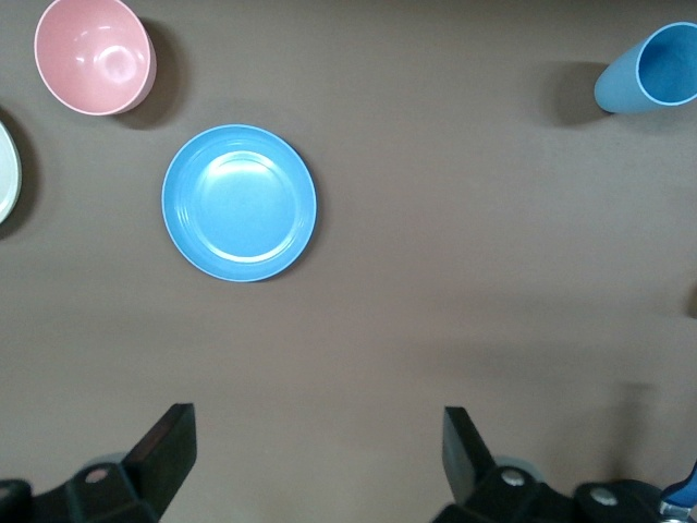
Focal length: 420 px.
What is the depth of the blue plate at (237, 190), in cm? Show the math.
Actual size ≈ 19.8 cm
Edges: (182, 147), (295, 259)
Size in pixels = sqrt((295 - 182)^2 + (259 - 147)^2) = 159 px
Depth = focal length * actual size / size in pixels = 420 * 19.8 / 159 = 52.3 cm
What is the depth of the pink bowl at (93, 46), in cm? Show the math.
Actual size ≈ 14.2 cm
Edges: (35, 57), (155, 57)
Size in pixels = 155 - 35 = 120 px
Depth = focal length * actual size / size in pixels = 420 * 14.2 / 120 = 49.7 cm
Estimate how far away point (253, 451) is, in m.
0.610
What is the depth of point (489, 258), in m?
0.550
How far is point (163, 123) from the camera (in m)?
0.541
